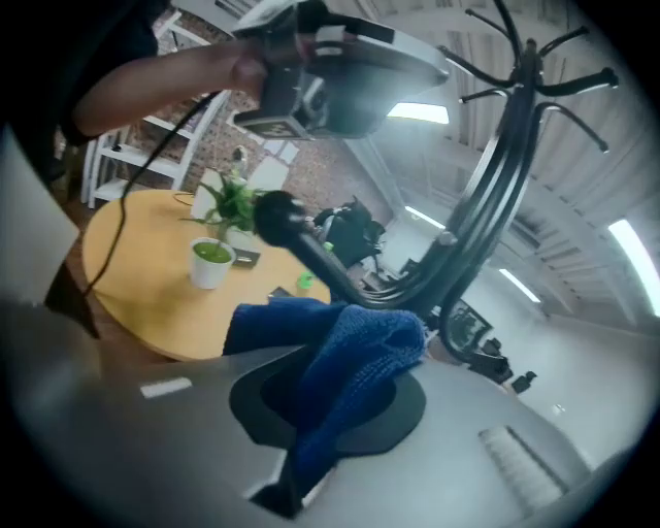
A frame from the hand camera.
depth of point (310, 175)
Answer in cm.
approx. 268 cm
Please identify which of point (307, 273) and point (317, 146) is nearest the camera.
point (307, 273)
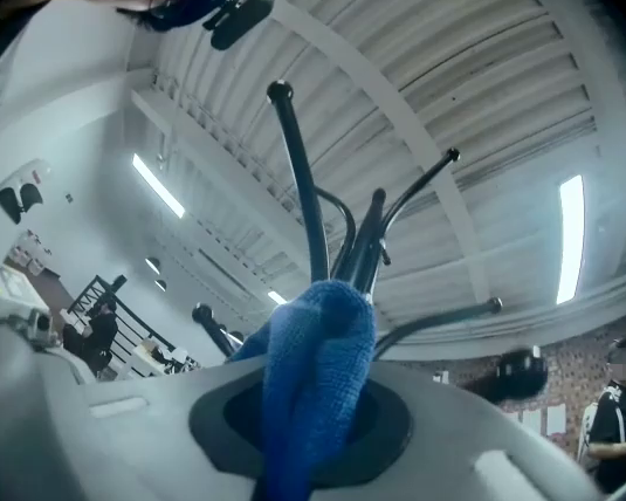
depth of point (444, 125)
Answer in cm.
approx. 102 cm
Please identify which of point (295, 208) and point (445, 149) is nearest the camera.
point (445, 149)
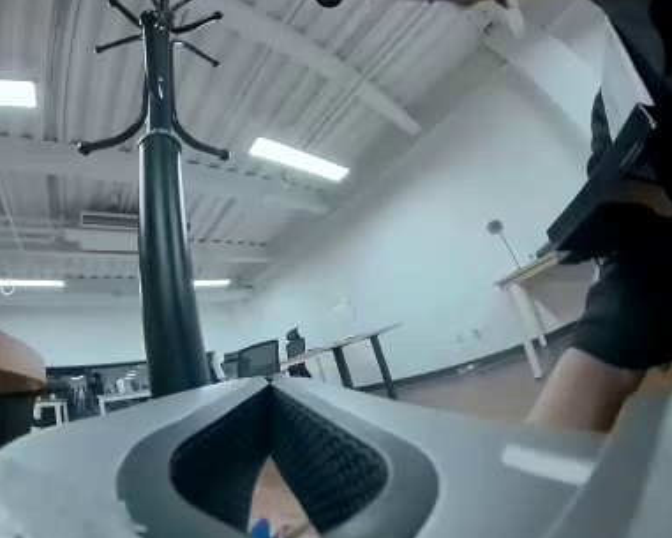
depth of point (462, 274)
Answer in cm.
approx. 283 cm
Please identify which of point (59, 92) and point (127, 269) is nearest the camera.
point (59, 92)
